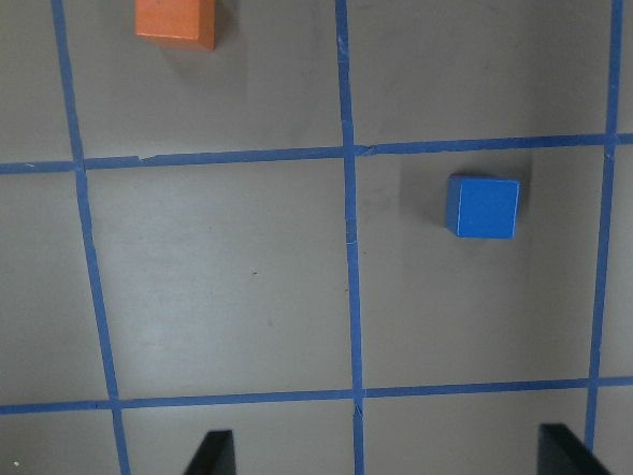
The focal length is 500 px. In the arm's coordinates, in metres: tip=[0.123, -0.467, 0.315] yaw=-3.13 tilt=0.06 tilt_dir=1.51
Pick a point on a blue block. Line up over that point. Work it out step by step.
Blue block: pixel (480, 203)
Going straight down, the gripper lands at: (361, 267)
Gap right in the picture: about 0.100 m
Gap up in the picture: about 0.062 m
Picture right, in the arm's axes = (cos(yaw), sin(yaw)) = (cos(-3.13), sin(-3.13)) = (-1.000, -0.012)
Picture up, in the arm's axes = (-sin(yaw), cos(yaw)) = (0.012, -1.000)
Move = gap right * picture right + gap up * picture up = 0.100 * (-1.000, -0.012) + 0.062 * (0.012, -1.000) = (-0.099, -0.063) m
New position = tip + move = (0.123, -0.467) + (-0.099, -0.063) = (0.024, -0.530) m
Length of the move = sqrt((-0.099)^2 + (-0.063)^2) = 0.117 m
Already lined up (within 0.02 m)? 0.117 >= 0.02, so no
